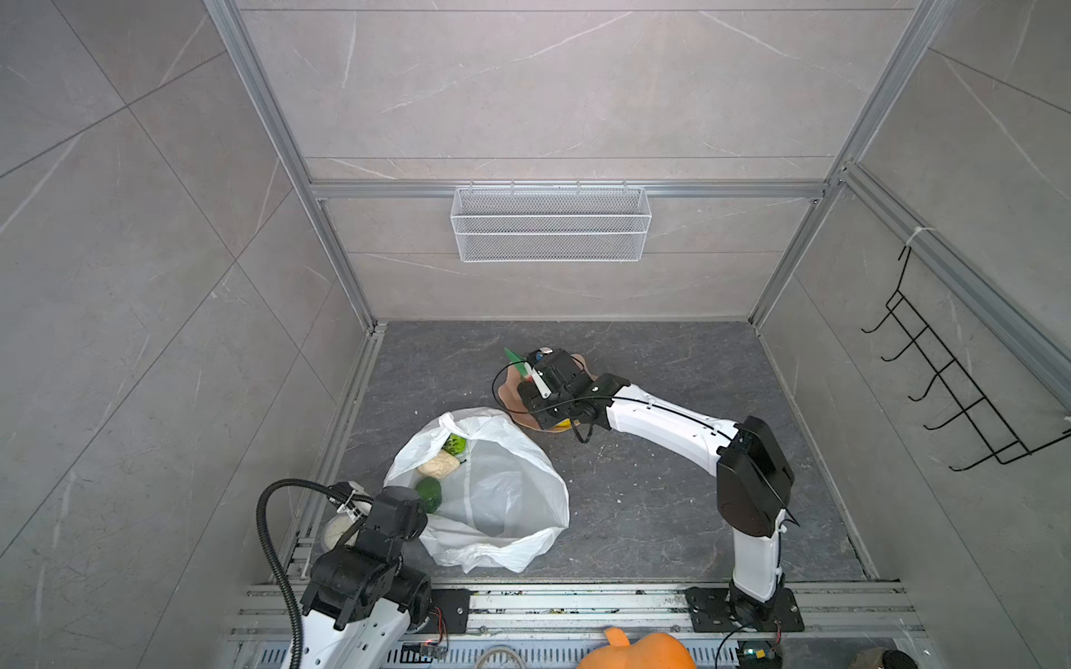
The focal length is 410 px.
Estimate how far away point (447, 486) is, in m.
0.913
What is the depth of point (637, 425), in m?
0.595
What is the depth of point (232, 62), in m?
0.728
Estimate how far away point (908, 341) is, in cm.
75.3
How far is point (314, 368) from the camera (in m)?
0.988
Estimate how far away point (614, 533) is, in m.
0.844
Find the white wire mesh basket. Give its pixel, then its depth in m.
(560, 229), 0.898 m
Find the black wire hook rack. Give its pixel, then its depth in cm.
(1006, 446), 59.3 cm
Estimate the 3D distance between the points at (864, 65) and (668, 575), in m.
1.043
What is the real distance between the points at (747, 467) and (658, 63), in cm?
72.9
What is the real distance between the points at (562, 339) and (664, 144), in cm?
55.4
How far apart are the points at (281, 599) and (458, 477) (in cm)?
45.9
